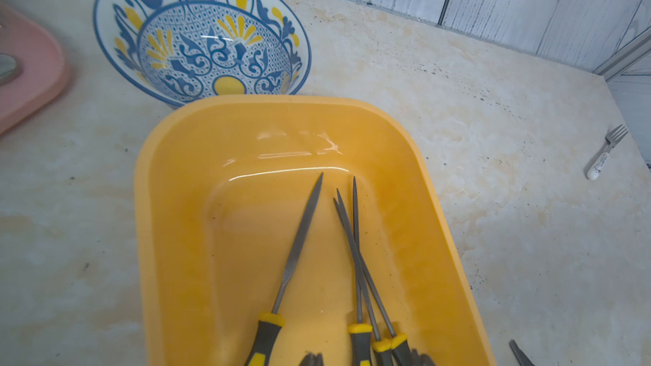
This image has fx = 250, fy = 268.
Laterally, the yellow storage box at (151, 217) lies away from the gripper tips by 91 millimeters to the left.
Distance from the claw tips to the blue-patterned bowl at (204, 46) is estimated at 239 millimeters.
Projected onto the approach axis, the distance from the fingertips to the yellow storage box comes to 34 millimeters.
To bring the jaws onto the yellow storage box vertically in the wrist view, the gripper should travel 39 millimeters up.
